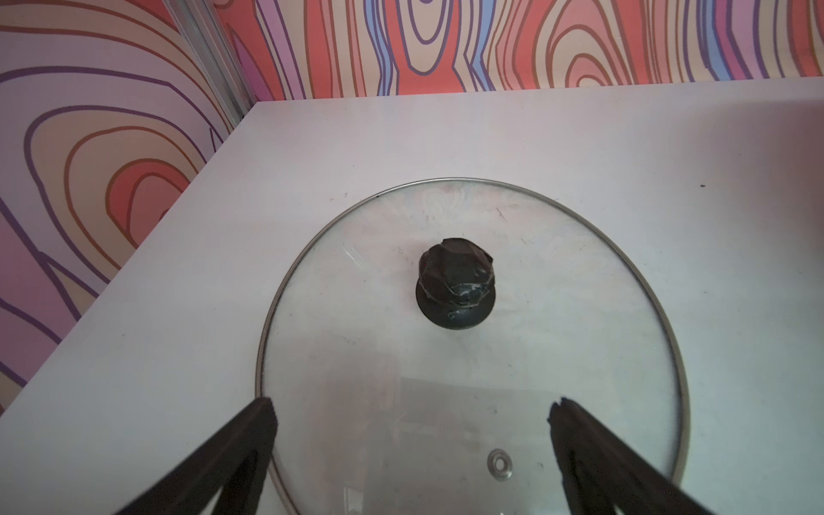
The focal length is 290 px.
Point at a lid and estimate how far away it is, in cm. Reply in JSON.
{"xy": [413, 404], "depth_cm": 15.7}
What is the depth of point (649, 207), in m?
0.230
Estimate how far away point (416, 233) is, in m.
0.232
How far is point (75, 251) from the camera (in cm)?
24.8
